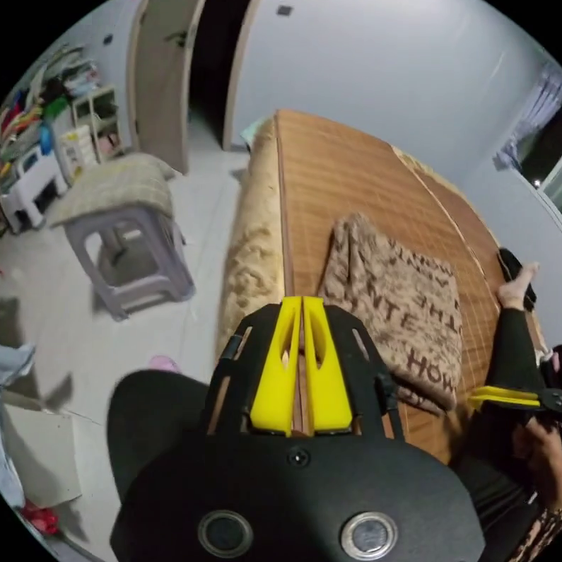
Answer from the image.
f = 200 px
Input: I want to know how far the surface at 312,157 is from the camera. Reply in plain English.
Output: Roughly 27.2 inches.
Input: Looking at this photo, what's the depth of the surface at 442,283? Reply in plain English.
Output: It's roughly 16.0 inches from the lens.
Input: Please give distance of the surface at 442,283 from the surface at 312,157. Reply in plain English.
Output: Looks like 24.6 inches.
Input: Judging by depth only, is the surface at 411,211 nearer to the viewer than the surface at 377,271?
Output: no
